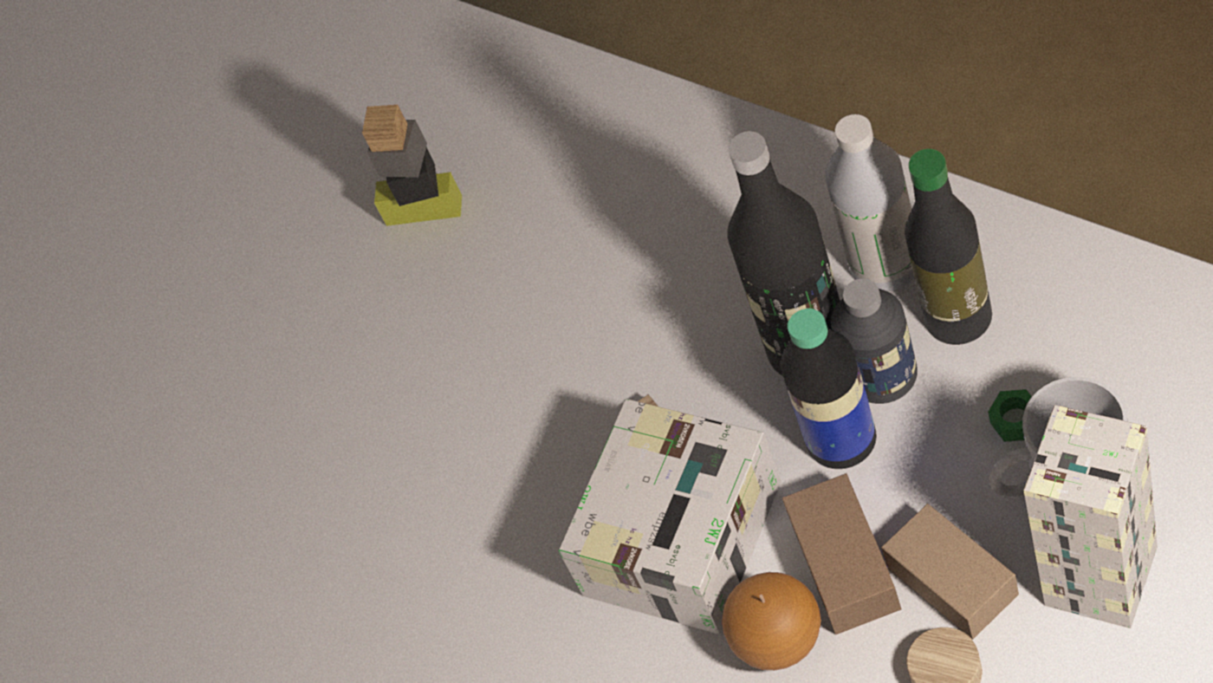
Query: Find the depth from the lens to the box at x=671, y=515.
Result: 196 cm.
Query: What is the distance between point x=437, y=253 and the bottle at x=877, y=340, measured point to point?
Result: 48 cm.
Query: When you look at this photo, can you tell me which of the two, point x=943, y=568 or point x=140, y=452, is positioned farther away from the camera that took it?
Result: Point x=140, y=452.
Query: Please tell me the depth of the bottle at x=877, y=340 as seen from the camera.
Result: 200 cm.
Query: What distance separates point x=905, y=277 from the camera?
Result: 212 cm.
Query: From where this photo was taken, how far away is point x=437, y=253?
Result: 227 cm.
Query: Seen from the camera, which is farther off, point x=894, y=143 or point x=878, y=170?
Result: Point x=894, y=143.
